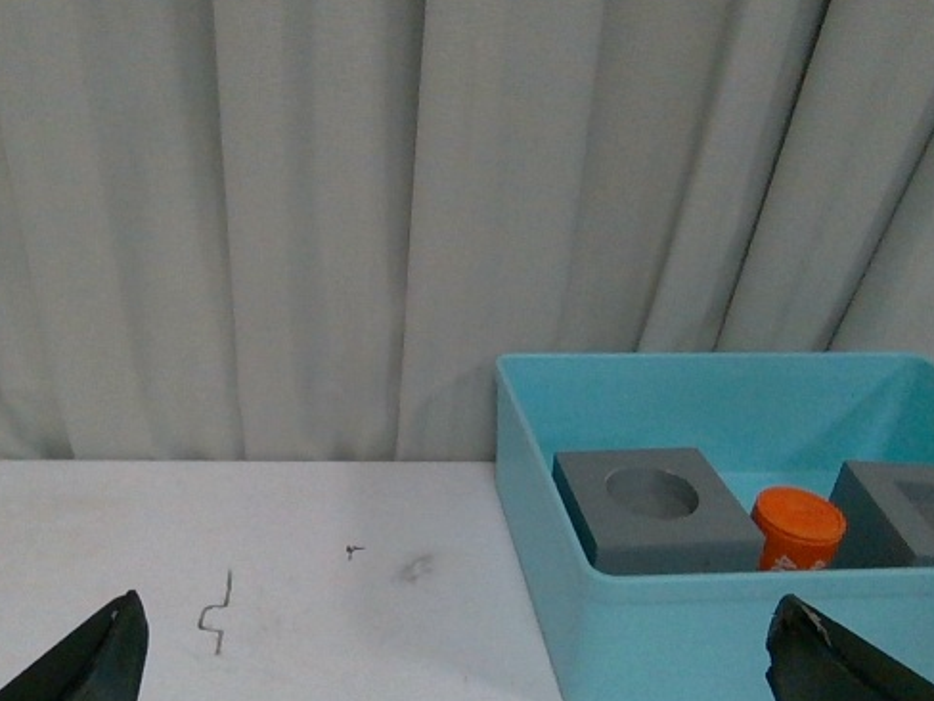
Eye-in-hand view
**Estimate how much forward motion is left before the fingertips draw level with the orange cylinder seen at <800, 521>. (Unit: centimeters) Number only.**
25.0

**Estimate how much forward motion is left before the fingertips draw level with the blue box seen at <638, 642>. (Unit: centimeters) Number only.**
18.6

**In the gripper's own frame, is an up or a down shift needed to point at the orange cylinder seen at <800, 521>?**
down

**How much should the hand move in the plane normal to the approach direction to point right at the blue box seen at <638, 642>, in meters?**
0.116 to the right, then 0.191 down

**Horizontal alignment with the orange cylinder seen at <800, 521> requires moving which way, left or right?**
right

